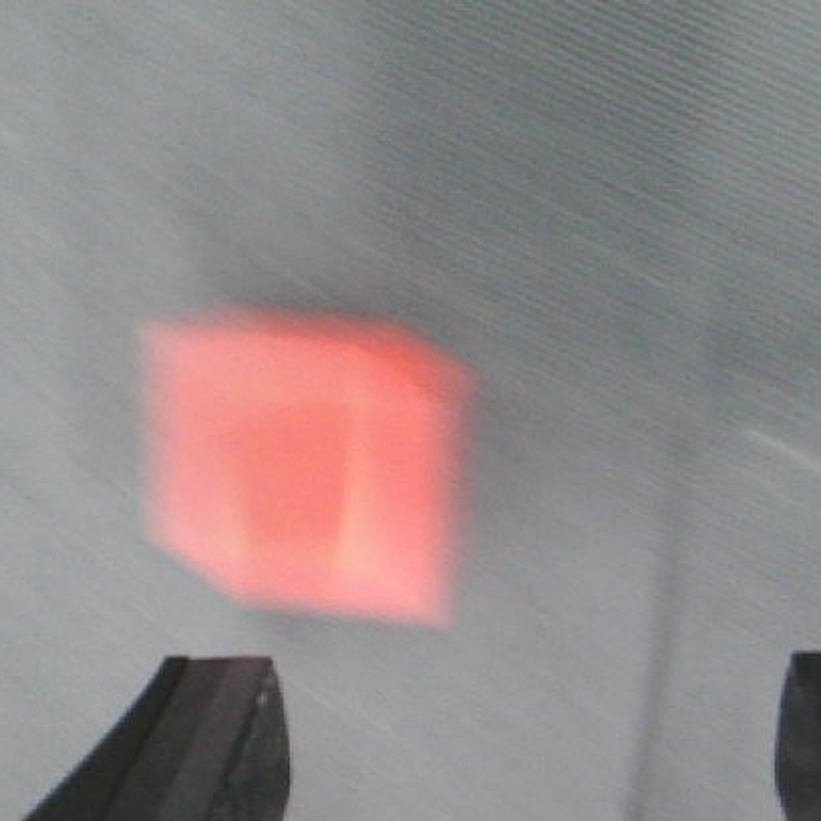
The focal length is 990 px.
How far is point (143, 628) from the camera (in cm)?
19.0
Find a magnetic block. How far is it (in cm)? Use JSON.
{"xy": [302, 431], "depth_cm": 14.1}
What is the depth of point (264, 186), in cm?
16.8
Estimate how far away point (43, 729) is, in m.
0.197
